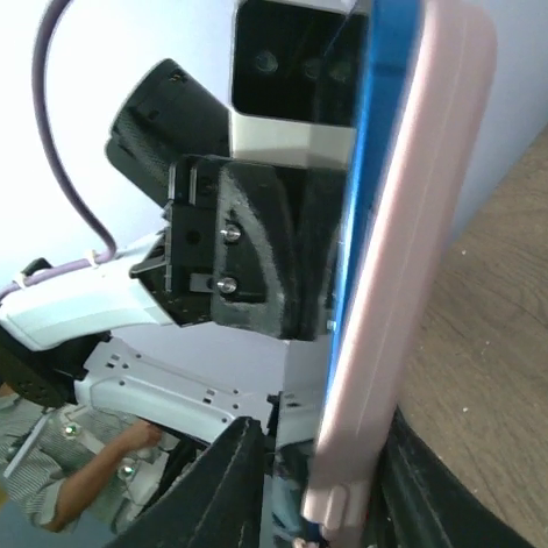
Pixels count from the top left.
Query: Which side edge of the image is the blue phone not close to, left or right?
Result: Left
Query: Does a rightward nudge carry the blue phone away from the centre or toward the centre of the image?
Result: Away from the centre
